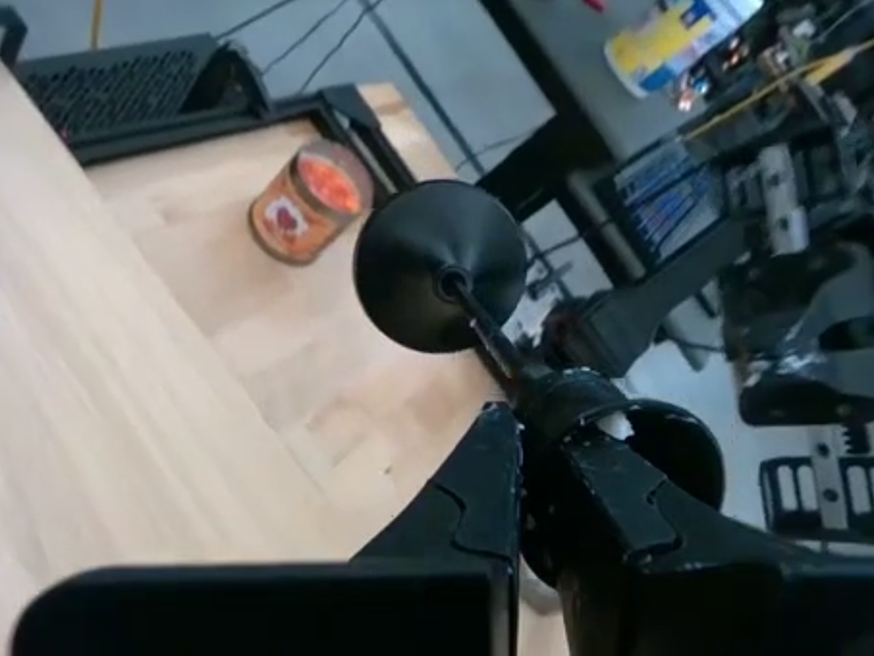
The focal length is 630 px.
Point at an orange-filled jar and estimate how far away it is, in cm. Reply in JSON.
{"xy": [315, 195], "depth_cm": 50.7}
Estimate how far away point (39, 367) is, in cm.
26.1
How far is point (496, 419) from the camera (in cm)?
9.8
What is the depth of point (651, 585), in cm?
5.4
